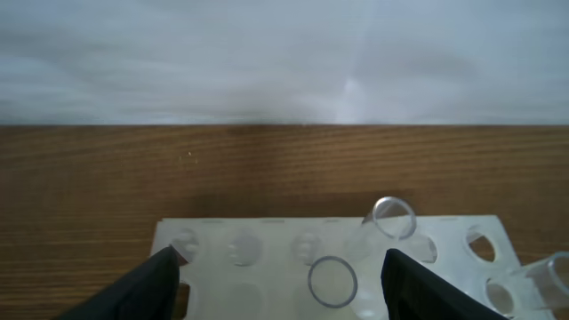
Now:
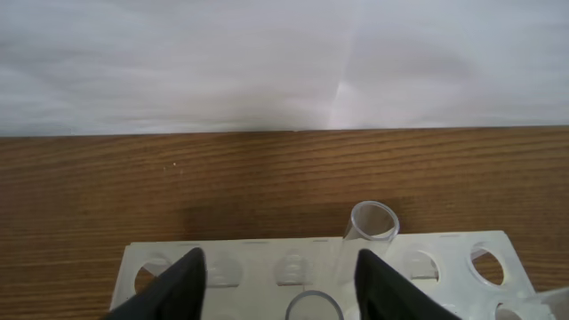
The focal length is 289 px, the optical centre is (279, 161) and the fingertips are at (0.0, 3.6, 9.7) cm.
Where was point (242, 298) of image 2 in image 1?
[262, 271]
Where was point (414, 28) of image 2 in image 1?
[419, 31]
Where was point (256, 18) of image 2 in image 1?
[270, 18]
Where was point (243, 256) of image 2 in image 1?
[262, 233]
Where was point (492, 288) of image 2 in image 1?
[485, 265]
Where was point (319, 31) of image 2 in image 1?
[329, 32]
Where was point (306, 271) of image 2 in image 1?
[318, 250]
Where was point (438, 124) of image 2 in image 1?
[439, 121]
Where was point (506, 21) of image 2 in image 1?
[506, 26]
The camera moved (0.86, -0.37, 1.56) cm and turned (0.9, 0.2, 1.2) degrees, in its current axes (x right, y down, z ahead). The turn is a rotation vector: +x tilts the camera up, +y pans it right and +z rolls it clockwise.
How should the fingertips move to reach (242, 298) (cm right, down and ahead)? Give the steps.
In image 1: (262, 271)
Lens distortion: small
Corrected for the turn = (262, 271) rotated by (-0.9, -0.2, -1.2) degrees = (263, 277)
Shift in x = 263 − 242 = 21 px
Pixels from centre = 263 − 279 = -16 px
Depth = (focal length × move right − pixels from centre × move ahead) ÷ shift = (289 × 0.86 − (-16) × 1.56) ÷ 21 = (248.54 − (-24.96)) ÷ 21 = 273.5 ÷ 21 = 13.0 cm
Right of the camera = (x − centre x) × depth ÷ focal length = (242 − 279) × 13.0 ÷ 289 = -1.7 cm
Down from the camera = (y − centre y) × depth ÷ focal length = (298 − 161) × 13.0 ÷ 289 = 6.2 cm
From the fingertips = (right, down, depth) − fingertips = (-1.7, 6.2, 13.0) − (0.0, 3.6, 9.7) = (-1.7, 2.6, 3.3) cm
Between the fingers? no
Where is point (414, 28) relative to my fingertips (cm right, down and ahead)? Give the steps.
In image 1: (419, 31)
Lens distortion: small
Corrected for the turn = (419, 31) rotated by (-0.9, -0.2, -1.2) degrees = (414, 34)
Shift in y = 34 − 28 = 6 px, too small to triangulate
Estimated depth ≈ 20.9 cm
Right of the camera ≈ 9.9 cm
Down from the camera ≈ -9.7 cm
From the fingertips = (right, down, depth) − fingertips = (9.9, -9.7, 20.9) − (0.0, 3.6, 9.7) = (9.9, -13.3, 11.2) cm
Between the fingers? no
